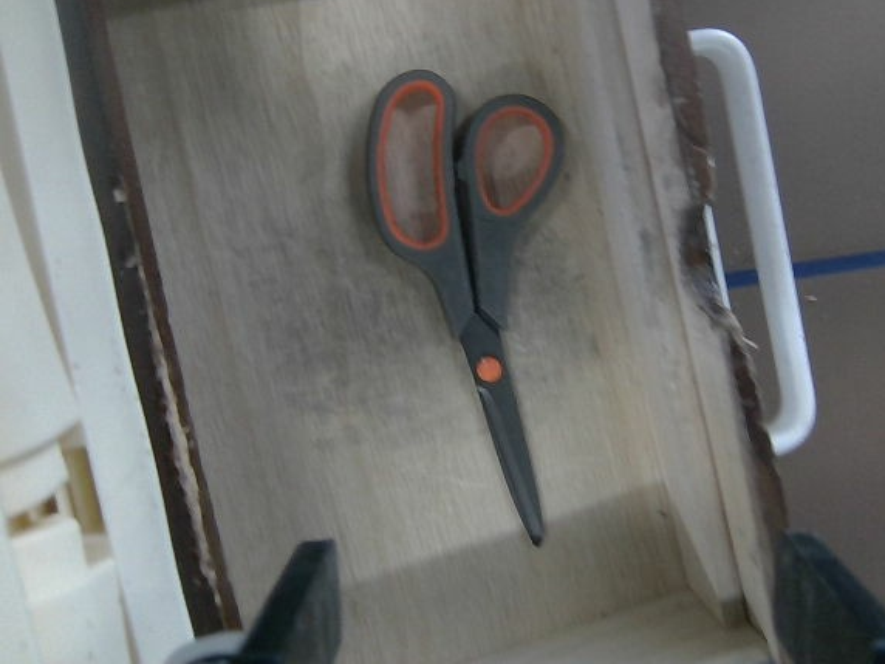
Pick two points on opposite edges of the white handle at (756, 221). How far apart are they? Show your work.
Real size ≈ 15.9 cm
Edges: (718, 30), (800, 443)
Size in the image = √((800 − 718)² + (443 − 30)²) = 421 px
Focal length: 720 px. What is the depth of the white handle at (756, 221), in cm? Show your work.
Distance = focal length × real size / size in the image = 720 × 15.9 / 421 = 27.2 cm
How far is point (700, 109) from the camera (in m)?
0.231
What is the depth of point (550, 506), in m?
0.304
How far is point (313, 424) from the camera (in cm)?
28.7
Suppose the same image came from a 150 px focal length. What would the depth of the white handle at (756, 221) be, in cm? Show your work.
Distance = focal length × real size / size in the image = 150 × 15.9 / 421 = 5.7 cm
